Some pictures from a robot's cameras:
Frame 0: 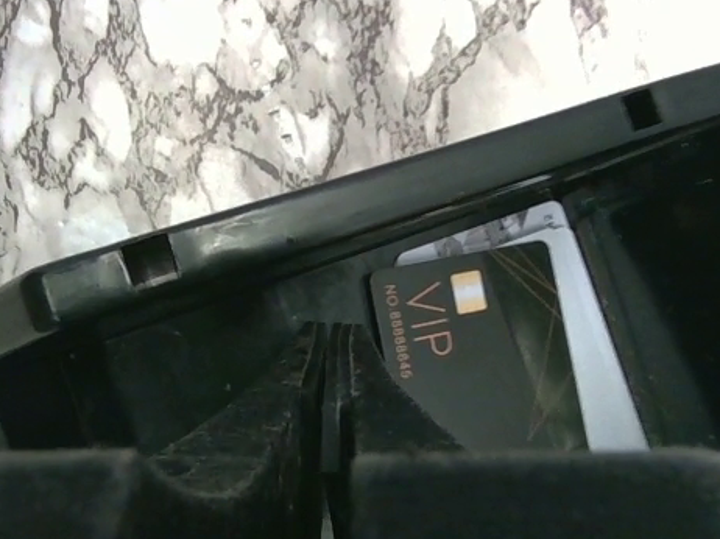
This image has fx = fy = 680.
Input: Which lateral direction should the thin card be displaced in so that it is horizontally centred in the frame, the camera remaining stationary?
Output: left
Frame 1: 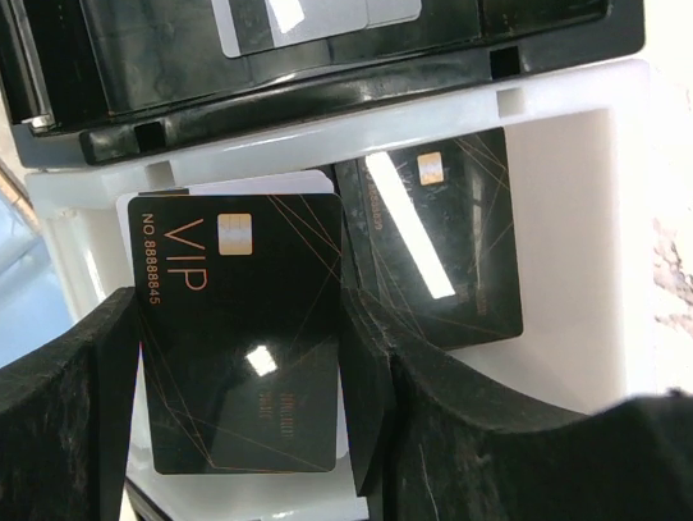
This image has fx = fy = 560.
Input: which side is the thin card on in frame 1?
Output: left
